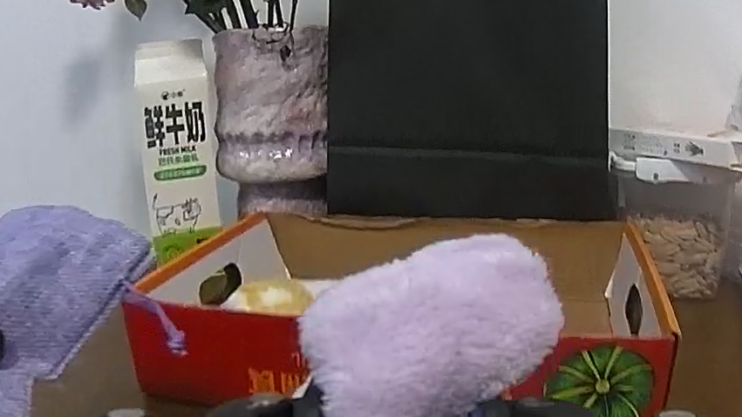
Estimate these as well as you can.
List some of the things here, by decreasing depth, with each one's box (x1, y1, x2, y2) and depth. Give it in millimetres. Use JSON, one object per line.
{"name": "milk carton", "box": [134, 39, 221, 263], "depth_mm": 589}
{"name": "stone flower vase", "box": [214, 26, 328, 215], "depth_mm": 582}
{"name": "clear plastic food container", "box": [612, 154, 738, 298], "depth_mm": 529}

